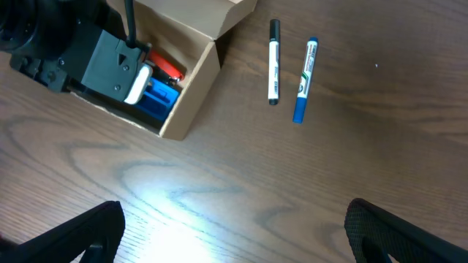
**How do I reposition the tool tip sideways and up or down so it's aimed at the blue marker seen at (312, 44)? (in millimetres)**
125 mm right; 40 mm up

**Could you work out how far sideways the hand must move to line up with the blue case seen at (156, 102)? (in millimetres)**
117 mm left

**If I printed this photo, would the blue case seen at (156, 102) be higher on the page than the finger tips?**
Yep

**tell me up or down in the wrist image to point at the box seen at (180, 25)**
Up

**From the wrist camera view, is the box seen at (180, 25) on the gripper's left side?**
Yep

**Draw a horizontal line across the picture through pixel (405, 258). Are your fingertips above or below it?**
Above

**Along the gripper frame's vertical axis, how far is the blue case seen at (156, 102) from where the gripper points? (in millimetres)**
41 mm down

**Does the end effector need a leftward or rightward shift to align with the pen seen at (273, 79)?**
Right

